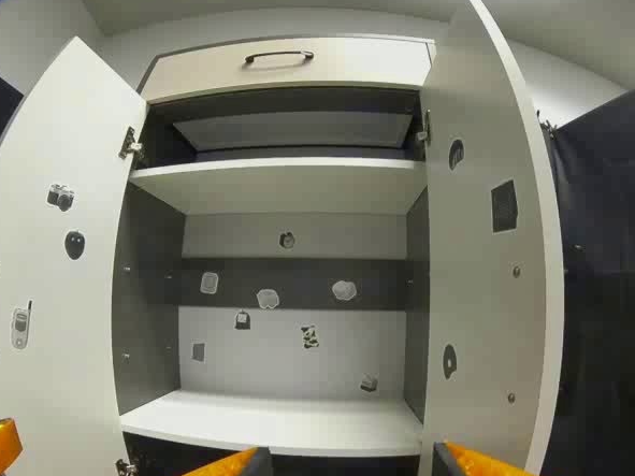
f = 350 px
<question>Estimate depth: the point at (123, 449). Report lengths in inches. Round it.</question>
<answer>15 inches.</answer>
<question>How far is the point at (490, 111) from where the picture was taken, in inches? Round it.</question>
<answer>10 inches.</answer>
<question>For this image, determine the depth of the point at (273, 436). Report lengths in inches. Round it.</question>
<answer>16 inches.</answer>
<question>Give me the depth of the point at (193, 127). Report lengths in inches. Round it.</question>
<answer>25 inches.</answer>
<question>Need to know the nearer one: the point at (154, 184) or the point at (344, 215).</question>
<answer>The point at (154, 184).</answer>
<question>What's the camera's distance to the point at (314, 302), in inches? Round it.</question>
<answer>28 inches.</answer>
